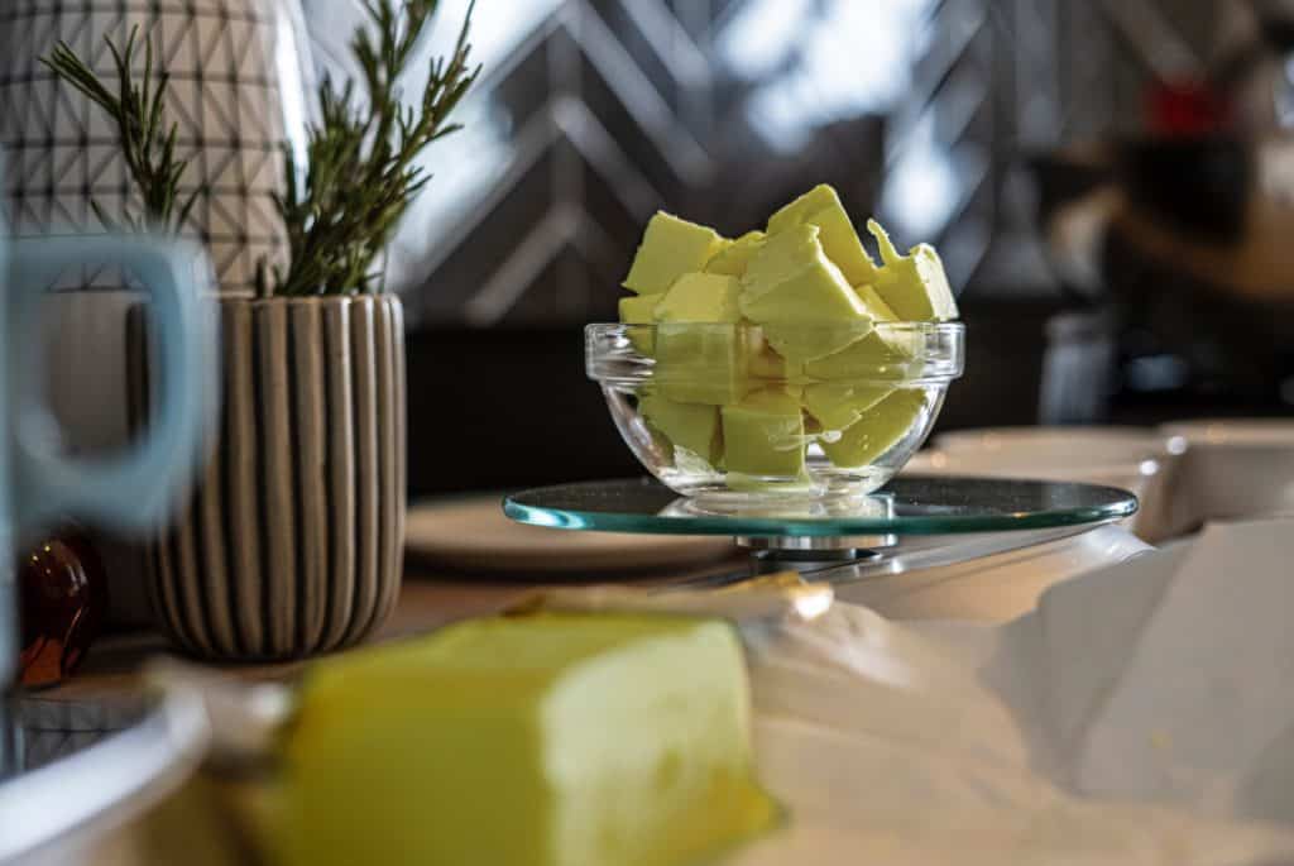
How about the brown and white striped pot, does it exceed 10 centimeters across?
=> no
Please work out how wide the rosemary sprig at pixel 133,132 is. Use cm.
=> About 2.9 centimeters across.
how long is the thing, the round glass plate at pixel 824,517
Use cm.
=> Maybe 15.7 centimeters.
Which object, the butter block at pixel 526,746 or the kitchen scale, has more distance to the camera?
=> The kitchen scale, it's more distant.
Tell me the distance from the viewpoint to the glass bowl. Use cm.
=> I'd estimate 60.3 centimeters.
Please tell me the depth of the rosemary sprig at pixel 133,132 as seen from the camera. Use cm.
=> About 60.0 centimeters from the camera.
